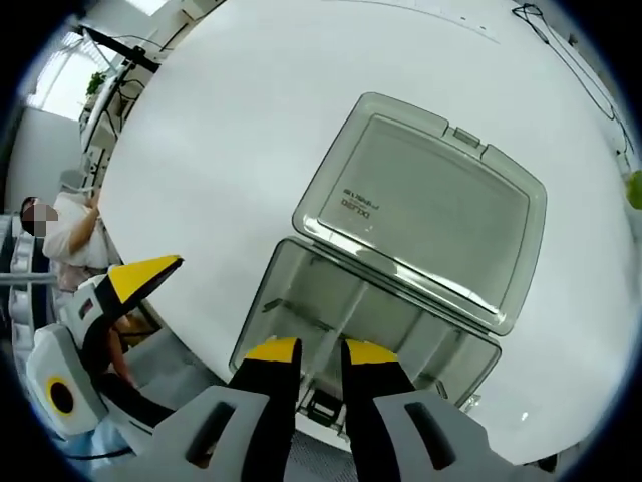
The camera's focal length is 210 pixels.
How far is the point at column 174, row 398 from me, looking through this camera in mm? -> 162 mm
is the point at column 487, row 301 more distant from the lens than the point at column 348, row 277
Yes or no? -> no
Which is nearer to us in this shot, the point at column 287, row 186 or the point at column 269, row 298? -> the point at column 269, row 298
How far back from the lens is the point at column 290, row 163 in mm? -> 172 mm
What is the direct line distance between the point at column 427, row 108 and the point at column 287, row 186 in mm? -> 144 mm
how far away is the point at column 427, row 108 from the camera in this shot
Report lengths in mm. -> 141 mm
